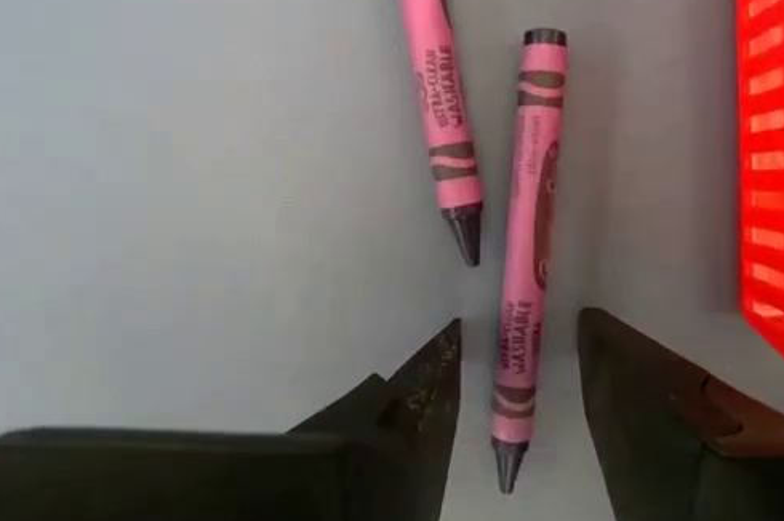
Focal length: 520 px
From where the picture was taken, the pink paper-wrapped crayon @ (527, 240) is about 0.099m away.
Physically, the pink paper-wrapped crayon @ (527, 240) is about 0.091m in length.
